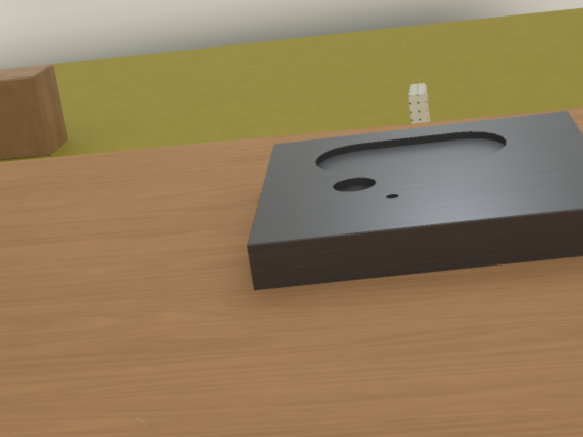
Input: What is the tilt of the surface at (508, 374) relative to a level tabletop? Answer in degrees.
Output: 0 degrees.
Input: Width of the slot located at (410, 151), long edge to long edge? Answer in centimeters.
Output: 4.5 cm.
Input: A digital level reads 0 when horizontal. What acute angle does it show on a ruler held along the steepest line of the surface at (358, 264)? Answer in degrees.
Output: 90 degrees.
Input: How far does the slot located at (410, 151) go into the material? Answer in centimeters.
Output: 0.4 cm.
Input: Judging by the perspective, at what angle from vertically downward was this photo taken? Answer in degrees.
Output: 70 degrees.
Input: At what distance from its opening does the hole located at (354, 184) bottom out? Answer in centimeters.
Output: 0.4 cm.
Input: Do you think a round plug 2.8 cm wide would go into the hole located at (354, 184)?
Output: No.
